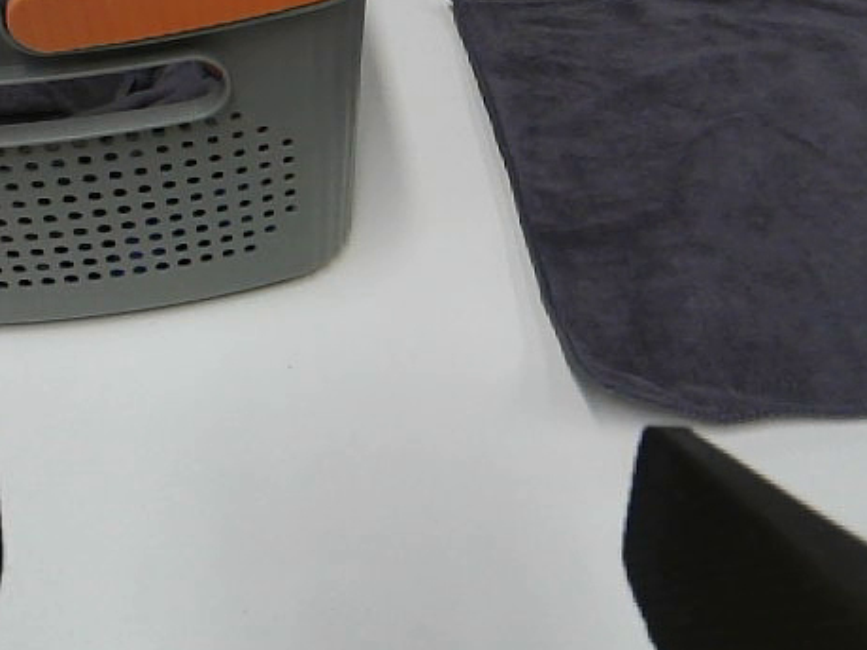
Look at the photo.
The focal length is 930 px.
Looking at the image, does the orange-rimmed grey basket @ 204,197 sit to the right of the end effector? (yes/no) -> no
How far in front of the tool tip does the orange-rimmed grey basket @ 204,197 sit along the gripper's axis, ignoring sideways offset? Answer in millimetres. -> around 279 millimetres
